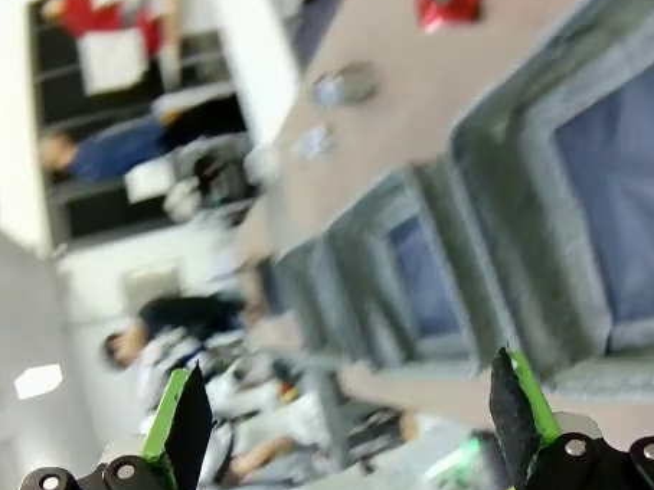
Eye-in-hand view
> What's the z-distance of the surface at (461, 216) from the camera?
0.49 meters
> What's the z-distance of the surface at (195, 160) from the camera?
5.46 meters
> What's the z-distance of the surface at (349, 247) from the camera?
0.75 meters
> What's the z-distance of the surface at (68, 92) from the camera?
6.05 meters
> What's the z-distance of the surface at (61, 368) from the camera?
4.89 meters
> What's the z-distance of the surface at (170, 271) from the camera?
6.12 meters
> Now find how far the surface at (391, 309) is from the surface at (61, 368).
5.16 meters
